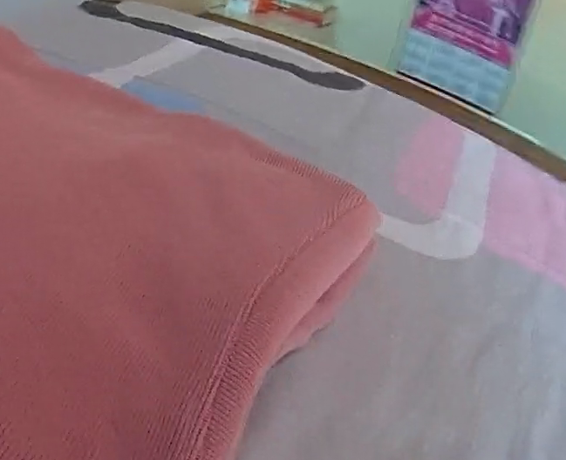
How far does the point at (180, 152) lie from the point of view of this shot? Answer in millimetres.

233 millimetres

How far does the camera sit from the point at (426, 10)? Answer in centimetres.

222.6 centimetres

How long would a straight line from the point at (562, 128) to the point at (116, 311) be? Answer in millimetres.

2333 millimetres

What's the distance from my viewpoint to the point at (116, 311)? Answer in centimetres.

16.6 centimetres

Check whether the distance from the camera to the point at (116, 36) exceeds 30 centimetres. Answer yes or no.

yes

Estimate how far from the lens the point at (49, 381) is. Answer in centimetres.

15.8 centimetres

